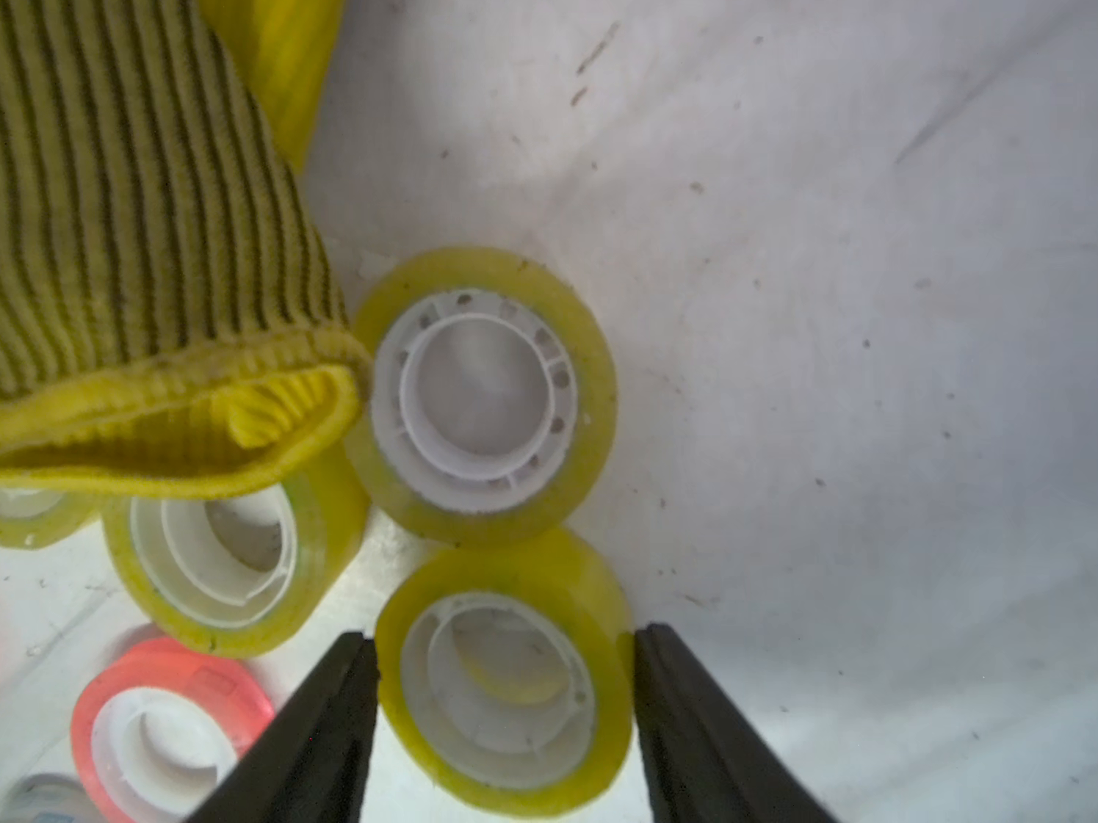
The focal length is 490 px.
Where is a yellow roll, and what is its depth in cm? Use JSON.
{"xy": [506, 741], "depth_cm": 9.7}
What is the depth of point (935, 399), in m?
0.089
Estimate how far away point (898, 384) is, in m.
0.089
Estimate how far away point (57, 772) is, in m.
0.136
